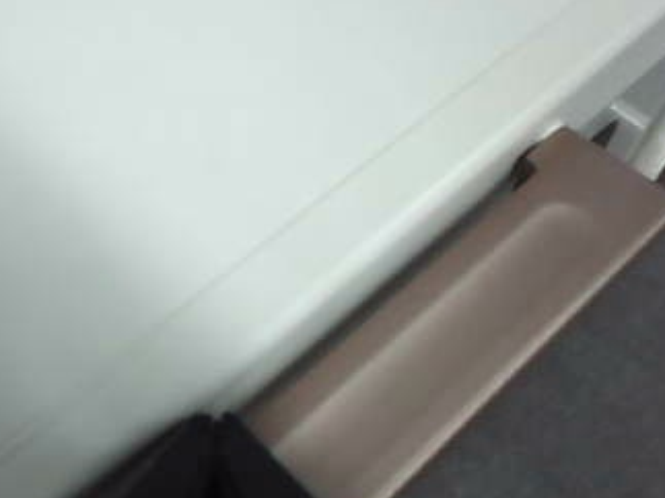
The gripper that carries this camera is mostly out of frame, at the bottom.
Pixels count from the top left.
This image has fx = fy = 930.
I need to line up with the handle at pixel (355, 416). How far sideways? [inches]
0.8 inches to the right, approximately.
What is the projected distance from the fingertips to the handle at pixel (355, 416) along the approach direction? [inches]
Approximately 1.0 inches.
